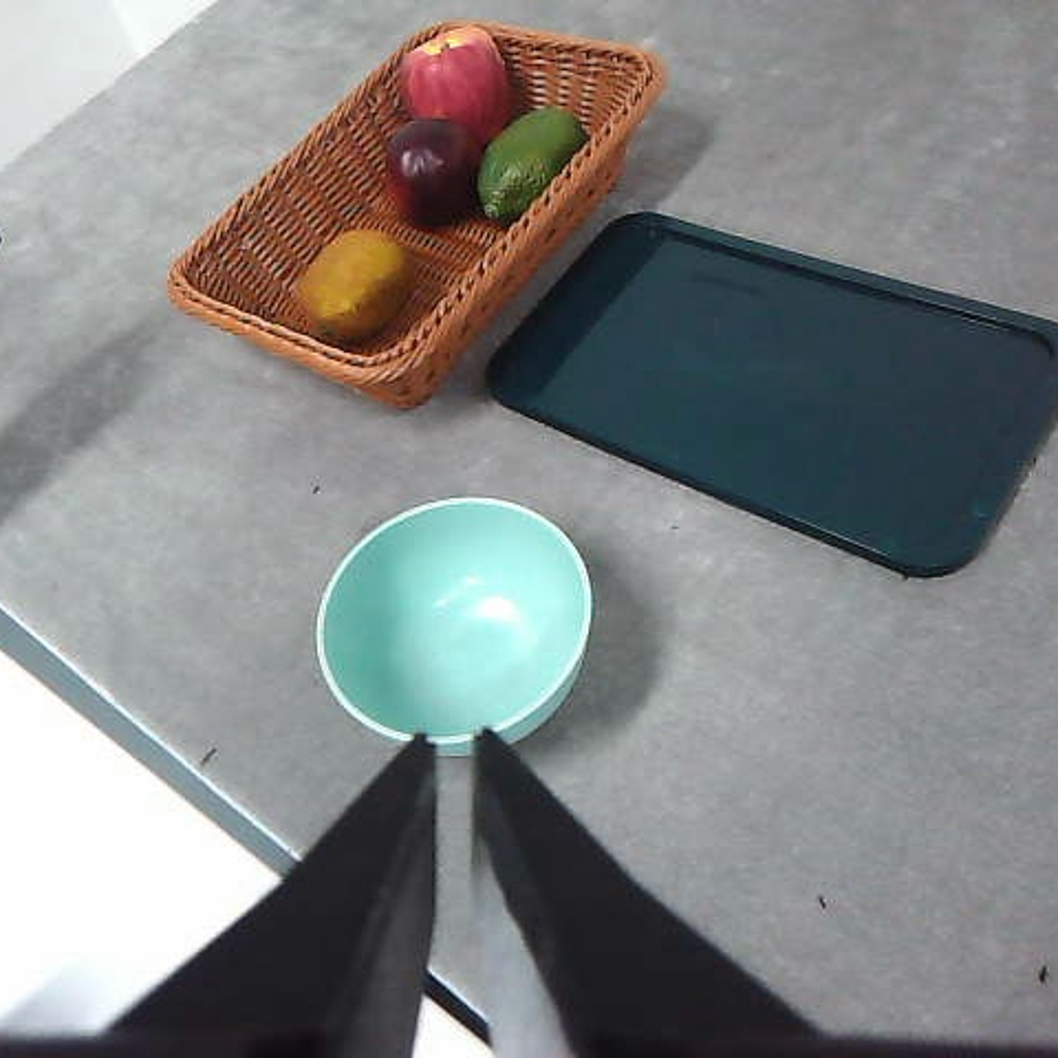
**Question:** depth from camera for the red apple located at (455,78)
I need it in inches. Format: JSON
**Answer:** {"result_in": 24.3}

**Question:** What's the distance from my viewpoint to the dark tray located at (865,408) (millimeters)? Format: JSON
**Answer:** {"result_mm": 491}

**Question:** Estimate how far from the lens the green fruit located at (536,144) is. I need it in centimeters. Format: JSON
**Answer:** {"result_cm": 58.0}

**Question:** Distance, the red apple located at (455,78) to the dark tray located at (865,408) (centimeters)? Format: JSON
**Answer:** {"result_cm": 32.3}

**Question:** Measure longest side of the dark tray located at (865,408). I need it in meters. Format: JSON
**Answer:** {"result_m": 0.267}

